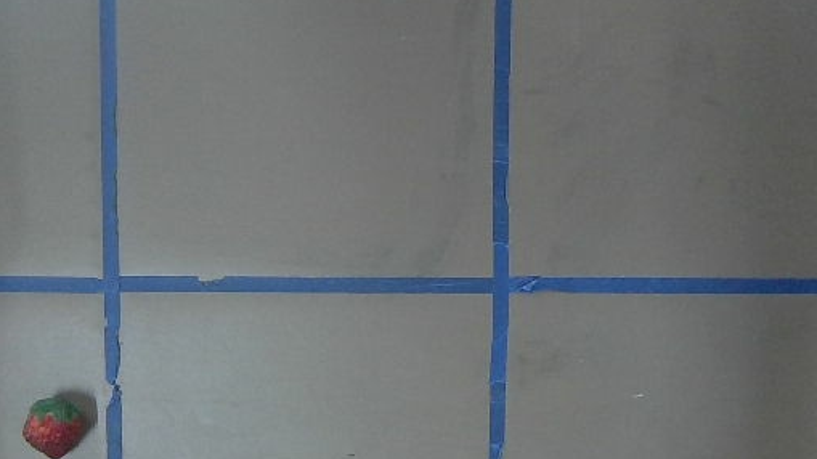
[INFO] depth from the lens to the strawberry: 444 mm.
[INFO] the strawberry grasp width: 34 mm.
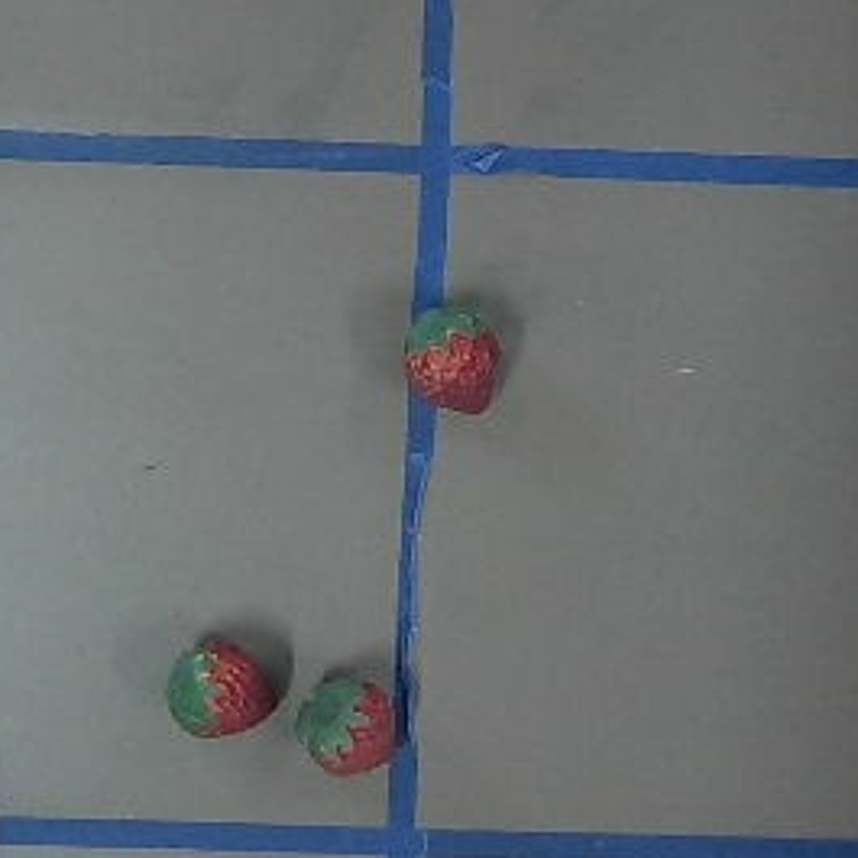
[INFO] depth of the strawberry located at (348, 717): 491 mm.
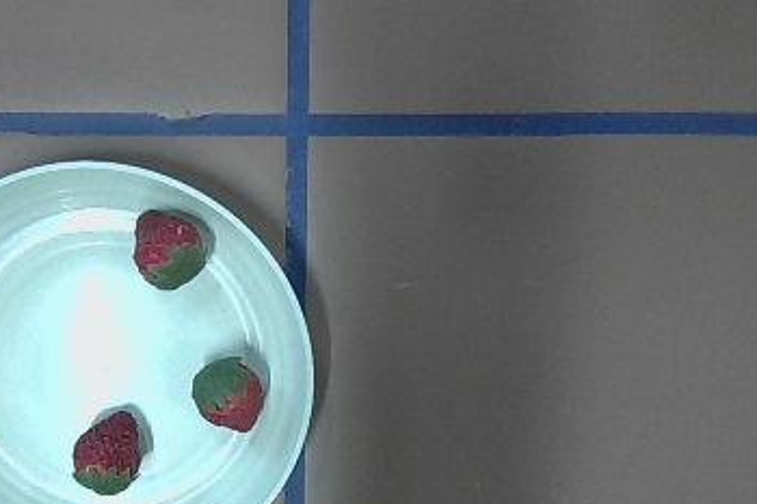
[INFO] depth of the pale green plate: 471 mm.
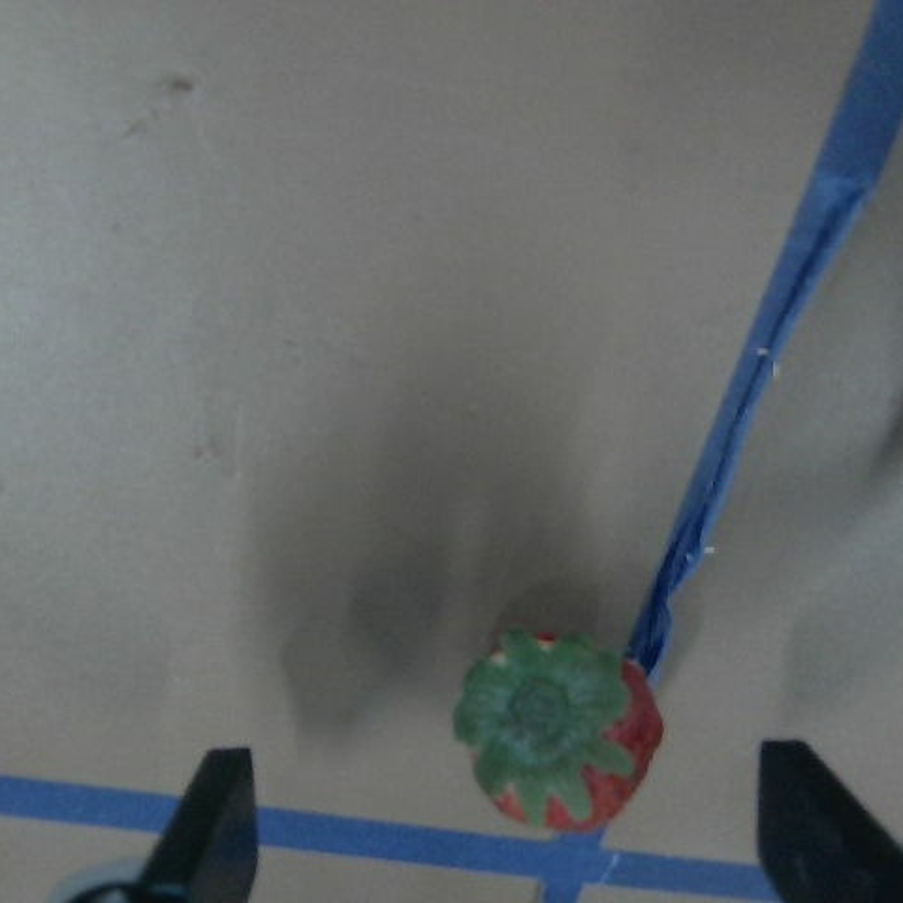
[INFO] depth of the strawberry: 130 mm.
